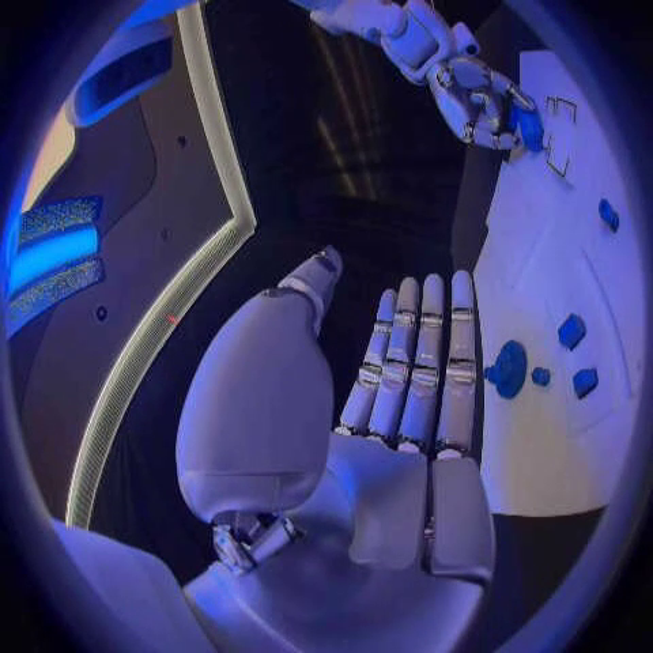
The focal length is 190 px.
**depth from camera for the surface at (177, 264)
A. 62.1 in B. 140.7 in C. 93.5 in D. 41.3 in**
D

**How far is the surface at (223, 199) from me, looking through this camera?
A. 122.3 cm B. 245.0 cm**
A

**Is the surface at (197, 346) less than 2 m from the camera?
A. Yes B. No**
A

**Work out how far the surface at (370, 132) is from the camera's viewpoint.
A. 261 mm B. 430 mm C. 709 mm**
C

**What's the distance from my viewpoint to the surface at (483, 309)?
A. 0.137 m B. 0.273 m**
B

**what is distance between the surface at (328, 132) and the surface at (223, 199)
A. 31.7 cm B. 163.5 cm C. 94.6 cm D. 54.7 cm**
C

